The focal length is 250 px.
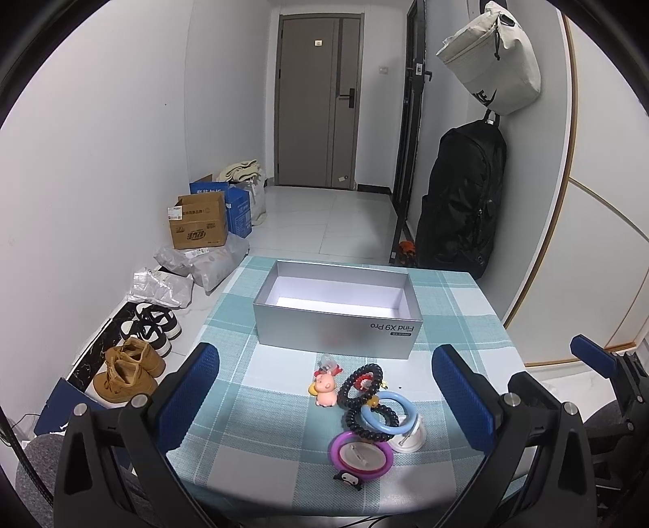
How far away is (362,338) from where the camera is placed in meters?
0.263

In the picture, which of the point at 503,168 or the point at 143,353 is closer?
the point at 503,168

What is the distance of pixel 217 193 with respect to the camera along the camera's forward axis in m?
1.087

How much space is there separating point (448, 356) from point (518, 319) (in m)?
0.577

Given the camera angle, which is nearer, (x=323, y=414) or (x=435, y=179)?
(x=323, y=414)

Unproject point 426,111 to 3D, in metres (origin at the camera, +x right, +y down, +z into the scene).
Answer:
(0.582, -0.941, 1.102)

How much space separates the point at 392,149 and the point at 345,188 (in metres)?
0.646

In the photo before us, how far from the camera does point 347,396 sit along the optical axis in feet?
0.748

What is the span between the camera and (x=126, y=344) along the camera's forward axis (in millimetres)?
616

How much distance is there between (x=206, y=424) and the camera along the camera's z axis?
191 mm

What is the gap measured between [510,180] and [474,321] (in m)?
0.392

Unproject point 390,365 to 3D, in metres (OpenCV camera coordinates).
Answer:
(0.076, 0.102, 0.270)

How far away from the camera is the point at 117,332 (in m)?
0.699

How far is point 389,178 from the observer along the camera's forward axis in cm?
237.7

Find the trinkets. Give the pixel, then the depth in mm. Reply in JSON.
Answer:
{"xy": [365, 410], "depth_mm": 194}

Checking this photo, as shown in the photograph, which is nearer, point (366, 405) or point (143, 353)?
point (366, 405)

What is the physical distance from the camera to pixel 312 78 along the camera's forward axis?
6.129 feet

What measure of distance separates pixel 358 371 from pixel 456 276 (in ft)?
1.008

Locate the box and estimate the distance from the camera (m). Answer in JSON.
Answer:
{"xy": [337, 329], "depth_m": 0.259}
